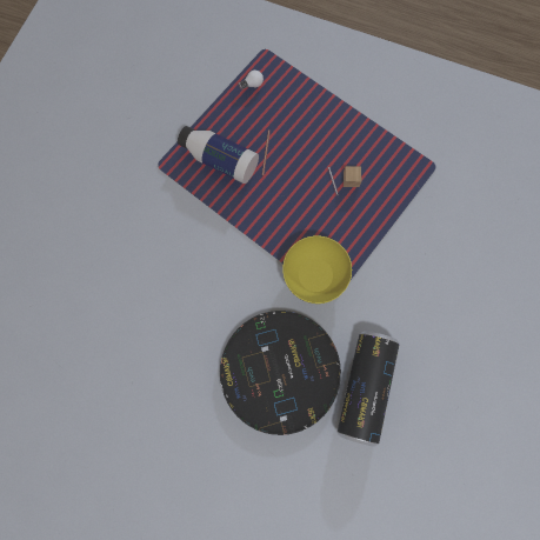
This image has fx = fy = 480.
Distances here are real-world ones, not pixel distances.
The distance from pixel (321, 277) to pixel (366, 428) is 20.6cm.
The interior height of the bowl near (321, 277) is 3.7cm.
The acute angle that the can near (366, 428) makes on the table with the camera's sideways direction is 75 degrees.
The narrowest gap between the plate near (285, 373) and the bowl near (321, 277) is 2.1cm.
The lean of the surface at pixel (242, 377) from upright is 90 degrees.
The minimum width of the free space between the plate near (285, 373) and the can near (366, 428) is 1.1cm.
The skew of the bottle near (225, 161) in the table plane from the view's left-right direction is 28 degrees.
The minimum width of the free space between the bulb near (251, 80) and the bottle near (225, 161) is 8.9cm.
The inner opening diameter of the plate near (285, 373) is 15.6cm.
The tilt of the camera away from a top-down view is 13 degrees.
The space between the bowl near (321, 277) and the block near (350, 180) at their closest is 9.5cm.
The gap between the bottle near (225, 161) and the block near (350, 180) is 12.5cm.
